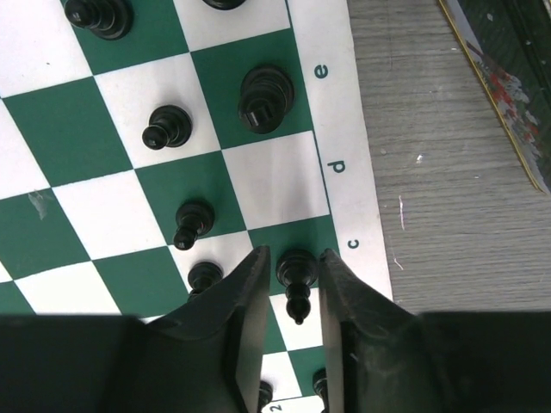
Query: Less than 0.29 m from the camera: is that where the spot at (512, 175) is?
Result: Yes
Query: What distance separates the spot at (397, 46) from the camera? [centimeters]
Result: 13.1 cm
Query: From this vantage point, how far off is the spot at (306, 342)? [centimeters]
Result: 19.1 cm
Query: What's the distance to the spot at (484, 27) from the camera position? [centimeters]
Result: 10.6 cm
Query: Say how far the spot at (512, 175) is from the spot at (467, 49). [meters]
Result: 0.057 m
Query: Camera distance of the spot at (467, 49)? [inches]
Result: 5.0 in
